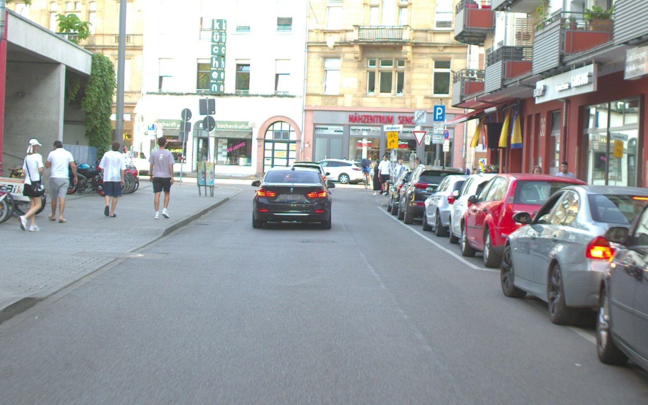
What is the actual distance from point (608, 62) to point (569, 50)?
8.25 feet

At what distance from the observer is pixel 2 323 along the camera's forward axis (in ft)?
41.4

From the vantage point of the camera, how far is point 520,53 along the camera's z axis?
43.9 m

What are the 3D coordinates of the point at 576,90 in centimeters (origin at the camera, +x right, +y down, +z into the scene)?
(622, -274, 3432)

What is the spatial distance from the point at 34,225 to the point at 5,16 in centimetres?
824

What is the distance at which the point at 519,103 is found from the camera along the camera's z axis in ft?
167

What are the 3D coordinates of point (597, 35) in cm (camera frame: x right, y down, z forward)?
(668, -405, 3395)

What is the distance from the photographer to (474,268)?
21.2 m

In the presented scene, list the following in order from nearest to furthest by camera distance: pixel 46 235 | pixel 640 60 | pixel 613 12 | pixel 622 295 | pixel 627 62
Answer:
pixel 622 295
pixel 46 235
pixel 640 60
pixel 627 62
pixel 613 12

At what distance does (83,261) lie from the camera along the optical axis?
1978 centimetres

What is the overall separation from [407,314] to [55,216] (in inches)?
706

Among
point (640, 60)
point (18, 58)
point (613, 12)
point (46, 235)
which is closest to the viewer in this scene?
point (46, 235)

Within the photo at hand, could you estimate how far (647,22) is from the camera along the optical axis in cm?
2617

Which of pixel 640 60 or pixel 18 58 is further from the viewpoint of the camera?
pixel 18 58

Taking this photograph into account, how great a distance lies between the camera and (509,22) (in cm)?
5459

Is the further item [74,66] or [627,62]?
[74,66]

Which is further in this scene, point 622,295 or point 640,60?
point 640,60

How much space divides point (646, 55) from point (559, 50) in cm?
864

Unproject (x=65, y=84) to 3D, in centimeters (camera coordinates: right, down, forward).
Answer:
(-834, -380, 4498)

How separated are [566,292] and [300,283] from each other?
13.5ft

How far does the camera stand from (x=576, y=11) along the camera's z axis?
40.9 meters

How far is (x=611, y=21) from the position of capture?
3408cm

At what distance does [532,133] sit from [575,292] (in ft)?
117
